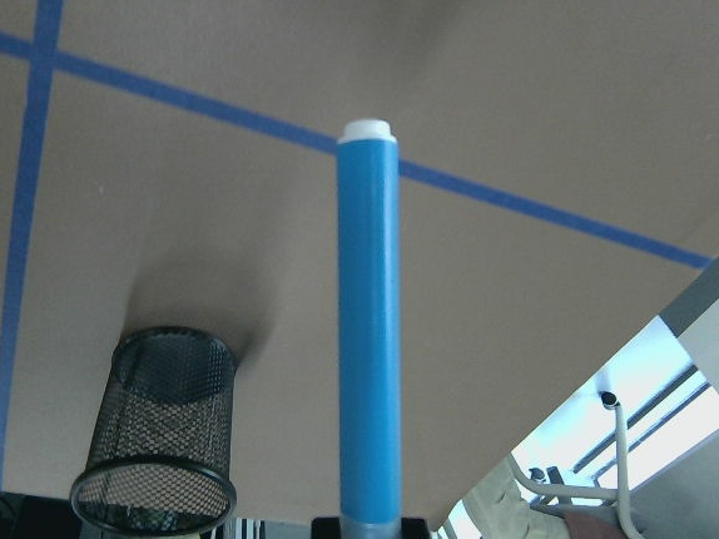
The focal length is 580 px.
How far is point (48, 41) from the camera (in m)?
0.257
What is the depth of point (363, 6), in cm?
25.7
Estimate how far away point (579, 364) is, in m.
0.437
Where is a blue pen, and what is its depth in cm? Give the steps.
Pixel: (367, 325)
Endpoints: (339, 329), (399, 328)
Span in pixels = sqrt((399 - 339)^2 + (329 - 328)^2) = 60 px
Physical span: about 1.4 cm
Depth = focal length * physical span / span in pixels = 580 * 1.4 / 60 = 13.5 cm
